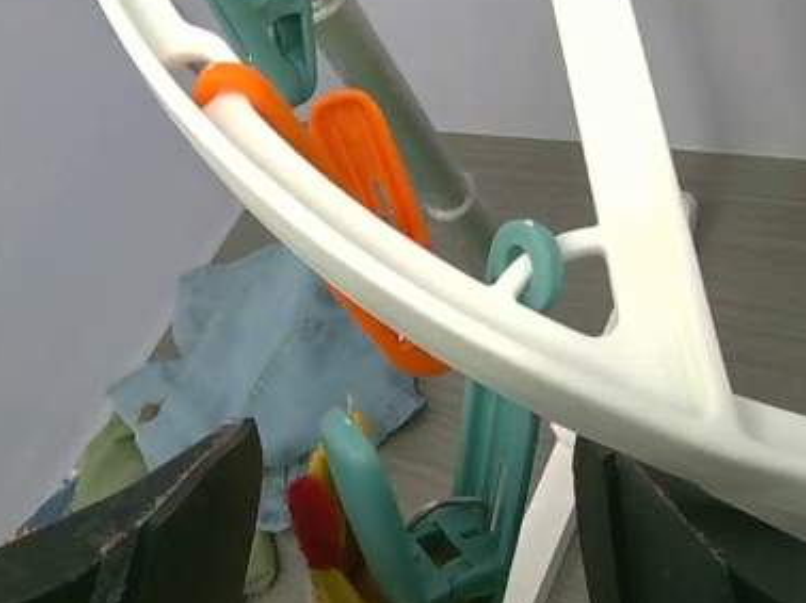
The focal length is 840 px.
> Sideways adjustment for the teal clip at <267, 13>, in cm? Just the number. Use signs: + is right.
-3.6
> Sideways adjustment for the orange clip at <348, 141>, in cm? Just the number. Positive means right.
-1.4
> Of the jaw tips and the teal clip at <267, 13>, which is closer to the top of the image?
the teal clip at <267, 13>
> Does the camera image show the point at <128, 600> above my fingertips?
no
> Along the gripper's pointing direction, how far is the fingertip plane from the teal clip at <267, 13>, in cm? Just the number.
9.8
